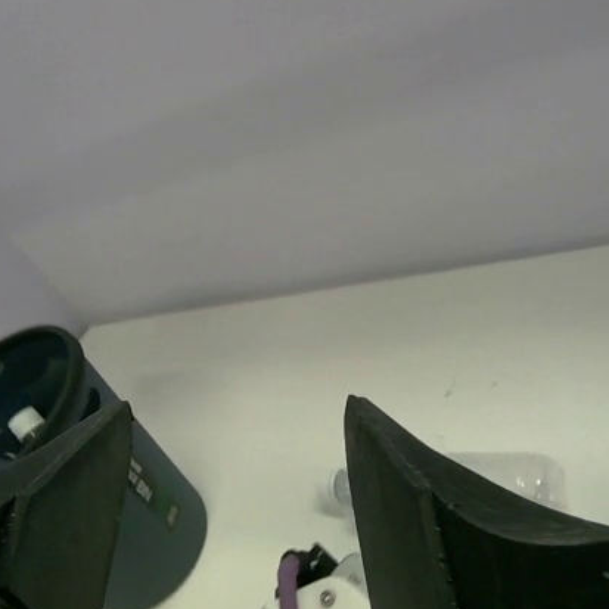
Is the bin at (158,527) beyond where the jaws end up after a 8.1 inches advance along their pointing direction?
no
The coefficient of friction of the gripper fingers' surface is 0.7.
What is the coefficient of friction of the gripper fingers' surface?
0.7
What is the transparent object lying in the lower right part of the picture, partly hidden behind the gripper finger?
It is a clear plastic bottle.
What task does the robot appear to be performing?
Placing bottles into a bin
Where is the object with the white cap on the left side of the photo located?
Inside the dark bin
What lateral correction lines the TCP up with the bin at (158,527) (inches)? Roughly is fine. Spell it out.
left by three inches
